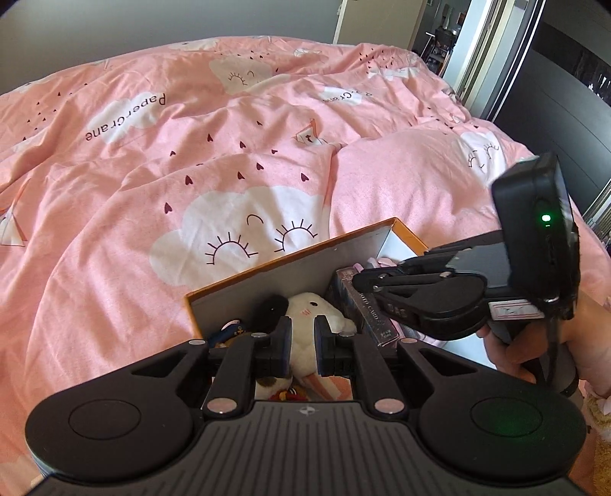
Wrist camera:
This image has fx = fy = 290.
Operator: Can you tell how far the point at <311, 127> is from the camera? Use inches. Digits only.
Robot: 19.6
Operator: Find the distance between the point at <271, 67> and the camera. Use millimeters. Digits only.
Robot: 674
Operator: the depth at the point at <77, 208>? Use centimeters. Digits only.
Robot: 27.8
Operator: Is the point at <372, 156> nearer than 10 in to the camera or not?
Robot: no
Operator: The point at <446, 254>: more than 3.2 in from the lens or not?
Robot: yes
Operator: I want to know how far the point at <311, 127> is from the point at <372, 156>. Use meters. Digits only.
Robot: 0.166
